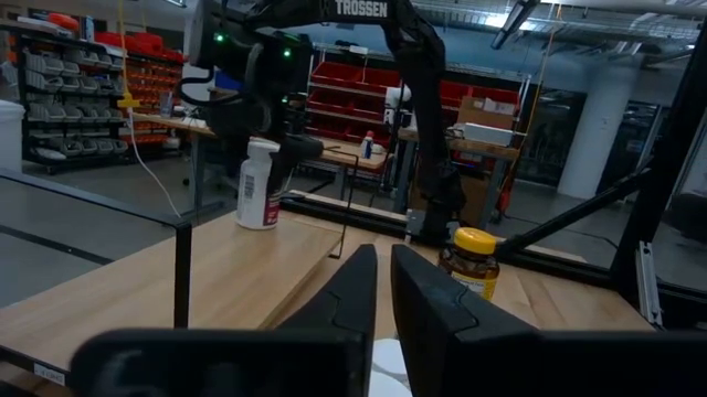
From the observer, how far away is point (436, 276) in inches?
3.24

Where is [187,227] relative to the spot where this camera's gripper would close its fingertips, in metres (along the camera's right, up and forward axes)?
(-0.102, 0.005, 0.084)

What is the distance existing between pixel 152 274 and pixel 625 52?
5.462 meters

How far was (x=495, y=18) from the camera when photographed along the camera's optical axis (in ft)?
14.203

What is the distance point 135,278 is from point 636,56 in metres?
5.525

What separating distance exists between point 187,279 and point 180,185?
370.7cm

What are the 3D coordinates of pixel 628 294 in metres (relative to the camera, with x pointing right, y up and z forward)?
(0.510, -0.174, 0.664)

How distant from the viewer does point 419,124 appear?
66.7cm

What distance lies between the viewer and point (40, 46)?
3224 millimetres

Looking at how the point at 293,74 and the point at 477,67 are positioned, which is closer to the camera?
the point at 293,74

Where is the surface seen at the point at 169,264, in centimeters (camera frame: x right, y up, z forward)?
(-21.7, -7.2, 41.4)

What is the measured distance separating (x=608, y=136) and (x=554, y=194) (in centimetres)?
94.5

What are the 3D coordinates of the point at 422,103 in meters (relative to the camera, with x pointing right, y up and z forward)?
(0.118, 0.176, 0.633)

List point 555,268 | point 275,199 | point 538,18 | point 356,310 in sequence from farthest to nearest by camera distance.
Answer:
point 538,18 → point 555,268 → point 275,199 → point 356,310

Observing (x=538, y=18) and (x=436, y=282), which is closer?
(x=436, y=282)

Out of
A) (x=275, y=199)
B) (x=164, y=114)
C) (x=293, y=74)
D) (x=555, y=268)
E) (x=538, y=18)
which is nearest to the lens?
(x=293, y=74)

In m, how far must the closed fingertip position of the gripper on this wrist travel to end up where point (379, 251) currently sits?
0.581

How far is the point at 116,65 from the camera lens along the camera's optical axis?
370.8 cm

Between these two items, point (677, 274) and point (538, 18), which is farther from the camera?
point (538, 18)

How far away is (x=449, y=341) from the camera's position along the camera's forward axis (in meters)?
0.062

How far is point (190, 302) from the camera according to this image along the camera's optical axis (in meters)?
0.352

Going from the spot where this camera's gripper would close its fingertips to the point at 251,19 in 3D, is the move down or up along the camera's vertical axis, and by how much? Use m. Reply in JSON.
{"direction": "up", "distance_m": 0.233}

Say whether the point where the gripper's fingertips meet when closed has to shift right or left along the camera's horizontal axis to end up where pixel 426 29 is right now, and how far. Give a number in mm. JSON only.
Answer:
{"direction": "right", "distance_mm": 101}

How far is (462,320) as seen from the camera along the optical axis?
63 mm

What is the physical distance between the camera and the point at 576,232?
3756mm

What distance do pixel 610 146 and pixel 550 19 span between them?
1.707 meters

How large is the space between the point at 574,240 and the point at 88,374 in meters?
4.141
